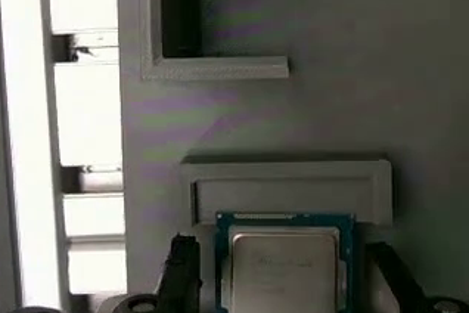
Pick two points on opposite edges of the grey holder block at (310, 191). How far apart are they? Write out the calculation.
Actual size ≈ 5.6 cm
Edge pixels: (185, 193), (391, 191)
Size in the image = √((391 - 185)² + (193 - 191)²) = 206 px
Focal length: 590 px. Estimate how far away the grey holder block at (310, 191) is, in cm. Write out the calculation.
Distance from the camera = focal length · actual size / size in the image = 590 · 5.6 / 206 = 16.0 cm
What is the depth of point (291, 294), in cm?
15.7
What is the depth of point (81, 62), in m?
0.176
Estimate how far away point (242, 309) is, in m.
0.159
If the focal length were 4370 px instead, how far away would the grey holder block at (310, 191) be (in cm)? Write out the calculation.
Distance from the camera = focal length · actual size / size in the image = 4370 · 5.6 / 206 = 118.8 cm
